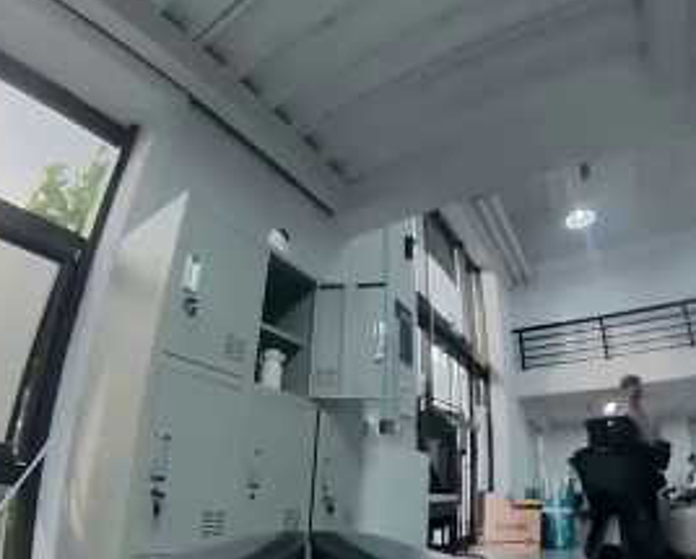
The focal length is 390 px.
The spot at pixel (193, 63) lies at roughly 1.61 meters from the camera.
The spot at pixel (276, 375) lies at roughly 1.15 meters from the camera.
The spot at pixel (458, 250) lies at roughly 6.38 meters from the camera.
The spot at pixel (484, 243) lies at roughly 6.19 meters from the camera.
The spot at pixel (240, 315) lies at roughly 1.05 meters from the camera.
The spot at pixel (370, 19) lies at roughly 1.60 meters from the camera.
The range from the camera to the spot at pixel (235, 508) is 0.85 meters.
